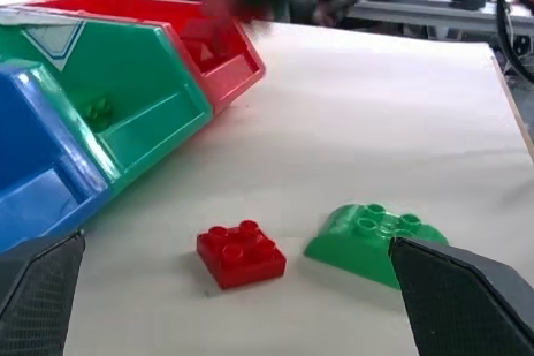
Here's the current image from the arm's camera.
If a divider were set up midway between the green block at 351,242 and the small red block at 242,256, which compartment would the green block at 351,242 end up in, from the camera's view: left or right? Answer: right
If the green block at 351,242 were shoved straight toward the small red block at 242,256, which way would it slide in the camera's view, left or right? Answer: left
